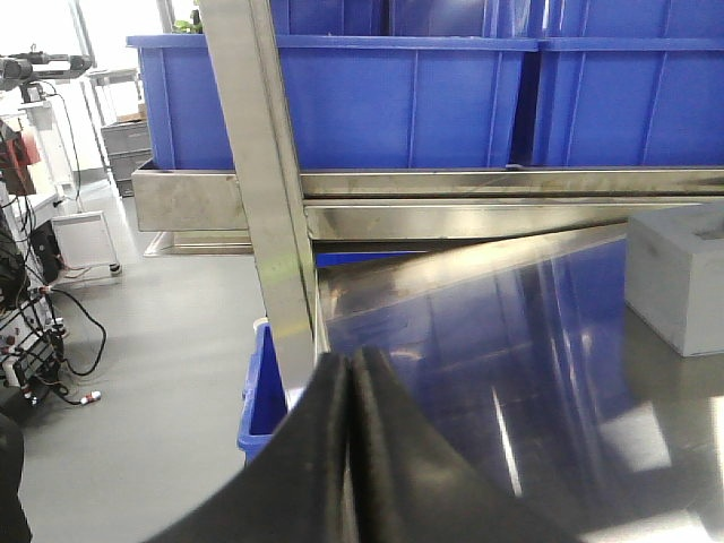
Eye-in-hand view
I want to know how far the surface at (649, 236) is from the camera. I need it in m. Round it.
0.43m
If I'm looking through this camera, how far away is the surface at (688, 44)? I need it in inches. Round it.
26in
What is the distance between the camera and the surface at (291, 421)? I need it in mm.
88mm
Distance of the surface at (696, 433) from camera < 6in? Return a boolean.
false
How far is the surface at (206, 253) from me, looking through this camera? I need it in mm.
688mm
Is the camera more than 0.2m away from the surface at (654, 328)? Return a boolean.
true
